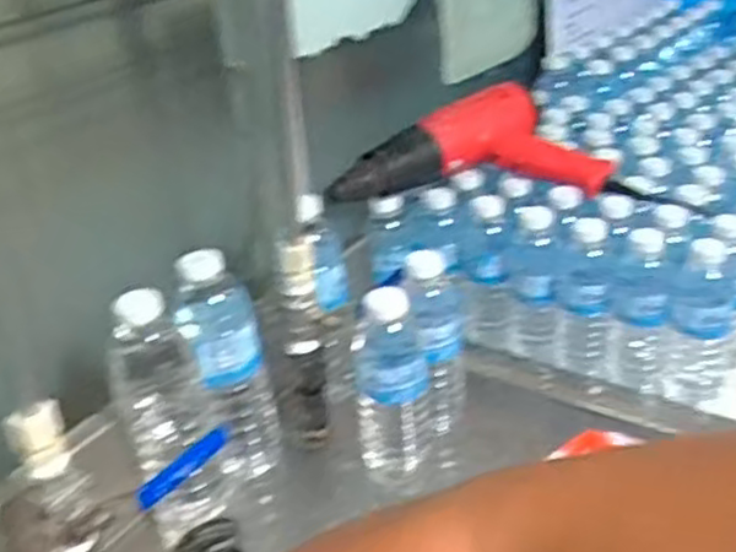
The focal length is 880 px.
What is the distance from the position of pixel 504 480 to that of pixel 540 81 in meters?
0.98

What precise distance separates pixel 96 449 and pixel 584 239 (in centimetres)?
48.3

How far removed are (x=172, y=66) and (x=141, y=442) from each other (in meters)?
0.52

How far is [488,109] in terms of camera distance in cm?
94.3

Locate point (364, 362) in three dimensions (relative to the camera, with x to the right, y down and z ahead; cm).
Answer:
(-0.2, 7.5, 76.2)

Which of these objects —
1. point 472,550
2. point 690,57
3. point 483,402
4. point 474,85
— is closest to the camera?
point 472,550

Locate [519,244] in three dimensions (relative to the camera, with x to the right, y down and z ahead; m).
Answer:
(0.158, -0.033, 0.912)

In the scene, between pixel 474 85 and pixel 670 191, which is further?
pixel 474 85

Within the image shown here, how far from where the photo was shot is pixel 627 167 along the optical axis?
0.95 metres

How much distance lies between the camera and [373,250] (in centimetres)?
97.0

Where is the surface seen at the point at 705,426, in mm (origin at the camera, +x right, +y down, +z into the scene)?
(302, 134, 772)

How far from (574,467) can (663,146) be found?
814 millimetres

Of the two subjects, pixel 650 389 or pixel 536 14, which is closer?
pixel 650 389

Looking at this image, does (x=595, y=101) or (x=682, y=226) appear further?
(x=595, y=101)

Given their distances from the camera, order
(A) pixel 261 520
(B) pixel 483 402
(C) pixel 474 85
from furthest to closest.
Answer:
(C) pixel 474 85 > (B) pixel 483 402 > (A) pixel 261 520

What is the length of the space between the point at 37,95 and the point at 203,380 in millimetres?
411

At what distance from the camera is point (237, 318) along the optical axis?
718 mm

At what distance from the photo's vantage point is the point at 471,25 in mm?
1146

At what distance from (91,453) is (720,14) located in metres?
1.18

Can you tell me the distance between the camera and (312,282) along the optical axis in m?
0.73

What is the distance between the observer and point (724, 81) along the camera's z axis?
1.19 m

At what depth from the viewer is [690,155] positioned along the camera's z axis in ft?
3.26

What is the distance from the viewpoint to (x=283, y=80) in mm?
809
